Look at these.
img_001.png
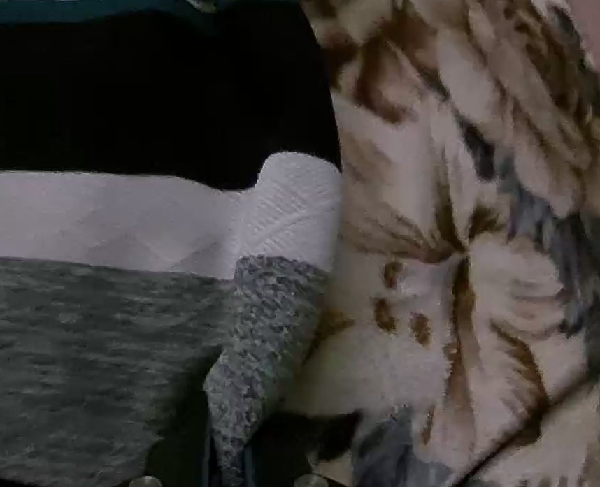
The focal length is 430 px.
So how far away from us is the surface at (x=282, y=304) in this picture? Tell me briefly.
The surface at (x=282, y=304) sits 10.9 cm from the camera.
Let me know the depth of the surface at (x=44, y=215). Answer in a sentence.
In this image, the depth of the surface at (x=44, y=215) is roughly 10.6 cm.
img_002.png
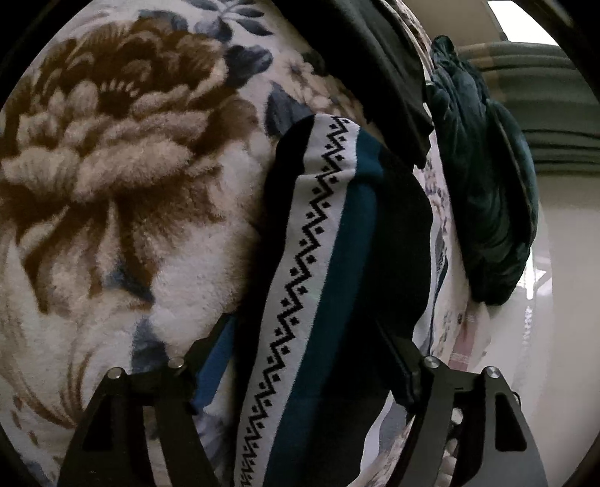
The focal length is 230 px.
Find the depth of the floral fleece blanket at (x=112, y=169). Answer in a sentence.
In this image, the depth of the floral fleece blanket at (x=112, y=169) is roughly 7.0 cm.
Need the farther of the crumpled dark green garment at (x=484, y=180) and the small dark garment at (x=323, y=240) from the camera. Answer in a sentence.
Given the crumpled dark green garment at (x=484, y=180) and the small dark garment at (x=323, y=240), the farther one from the lens is the crumpled dark green garment.
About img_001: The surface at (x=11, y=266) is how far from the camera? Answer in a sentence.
From the look of it, the surface at (x=11, y=266) is 10.1 cm from the camera.
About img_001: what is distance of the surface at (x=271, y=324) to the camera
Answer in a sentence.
Measured from the camera, the surface at (x=271, y=324) is 10.7 cm away.
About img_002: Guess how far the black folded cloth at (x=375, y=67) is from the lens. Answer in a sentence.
The range from the camera to the black folded cloth at (x=375, y=67) is 16.0 cm.
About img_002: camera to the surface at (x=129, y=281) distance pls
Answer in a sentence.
Seen from the camera, the surface at (x=129, y=281) lies at a depth of 8.1 cm.
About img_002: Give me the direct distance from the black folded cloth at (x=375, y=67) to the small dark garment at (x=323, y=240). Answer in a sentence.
In the real scene, the black folded cloth at (x=375, y=67) and the small dark garment at (x=323, y=240) are separated by 19.0 cm, point to point.
